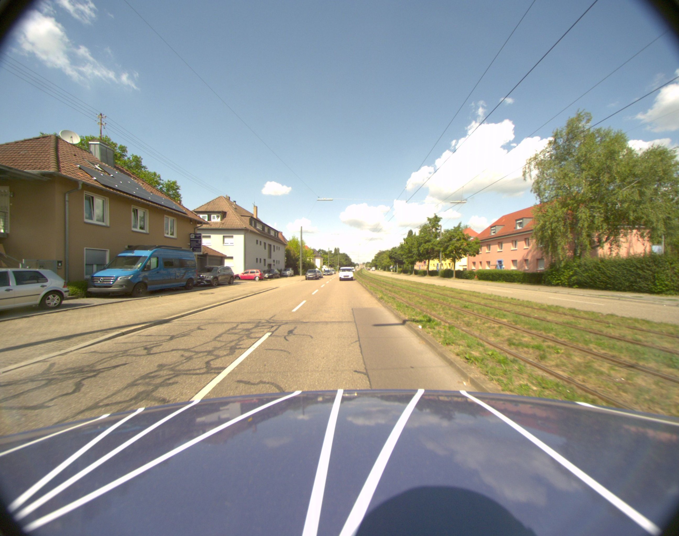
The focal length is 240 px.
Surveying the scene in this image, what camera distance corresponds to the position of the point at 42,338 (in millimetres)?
5813

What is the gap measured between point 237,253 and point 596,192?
36.5 meters

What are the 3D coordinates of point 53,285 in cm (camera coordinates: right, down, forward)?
(-1013, 54, 839)

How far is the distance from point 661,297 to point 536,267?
15.5 metres

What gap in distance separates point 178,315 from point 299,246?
159ft

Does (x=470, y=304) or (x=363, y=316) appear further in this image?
(x=470, y=304)

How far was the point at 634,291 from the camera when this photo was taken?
1655cm

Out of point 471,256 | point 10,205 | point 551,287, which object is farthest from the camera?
point 471,256

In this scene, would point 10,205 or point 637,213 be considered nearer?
point 10,205

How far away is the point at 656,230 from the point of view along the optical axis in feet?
56.4

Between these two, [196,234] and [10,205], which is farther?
[196,234]

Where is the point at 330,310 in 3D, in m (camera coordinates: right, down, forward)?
(-0.41, 1.61, 9.63)

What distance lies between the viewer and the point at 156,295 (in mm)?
13729

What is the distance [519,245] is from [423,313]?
3208 centimetres

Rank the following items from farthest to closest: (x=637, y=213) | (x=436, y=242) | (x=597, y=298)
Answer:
1. (x=436, y=242)
2. (x=637, y=213)
3. (x=597, y=298)

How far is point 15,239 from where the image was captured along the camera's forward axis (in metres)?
10.8

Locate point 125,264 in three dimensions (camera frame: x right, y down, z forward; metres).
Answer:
(-11.77, -0.32, 13.01)

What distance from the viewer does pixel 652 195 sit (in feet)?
62.7

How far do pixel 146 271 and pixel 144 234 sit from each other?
5386 millimetres

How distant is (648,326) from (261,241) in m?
38.0

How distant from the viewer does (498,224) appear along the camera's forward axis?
43066 millimetres

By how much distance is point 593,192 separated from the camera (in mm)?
19191

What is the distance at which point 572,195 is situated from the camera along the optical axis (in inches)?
768
